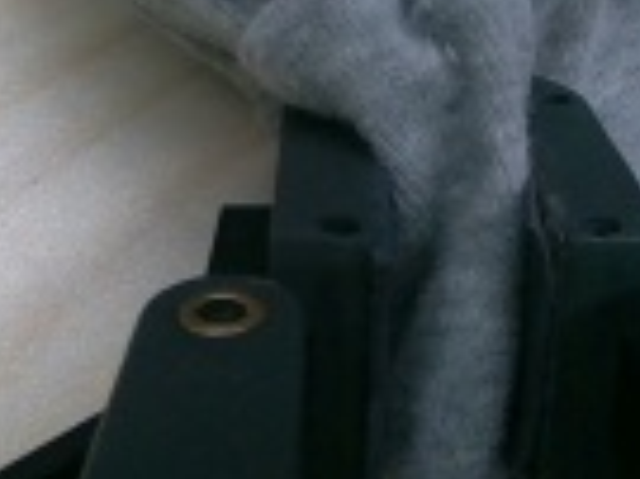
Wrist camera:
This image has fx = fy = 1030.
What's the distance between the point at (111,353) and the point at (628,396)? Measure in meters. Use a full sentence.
As the crow flies, the point at (111,353) to the point at (628,396) is 0.054 m.

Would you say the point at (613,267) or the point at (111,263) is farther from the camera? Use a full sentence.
For the point at (613,267) versus the point at (111,263), the deeper object is the point at (111,263).

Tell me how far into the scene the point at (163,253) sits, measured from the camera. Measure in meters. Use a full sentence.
From the lens, the point at (163,253) is about 0.111 m away.

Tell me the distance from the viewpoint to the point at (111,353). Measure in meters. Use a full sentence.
The point at (111,353) lies at roughly 0.108 m from the camera.

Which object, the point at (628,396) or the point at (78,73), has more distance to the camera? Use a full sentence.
Comparing the point at (628,396) with the point at (78,73), the object at greater depth is the point at (78,73).

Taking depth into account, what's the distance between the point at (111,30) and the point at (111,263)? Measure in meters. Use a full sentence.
The vector from the point at (111,30) to the point at (111,263) has a length of 0.028 m.

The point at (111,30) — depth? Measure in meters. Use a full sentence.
The range from the camera to the point at (111,30) is 0.118 m.

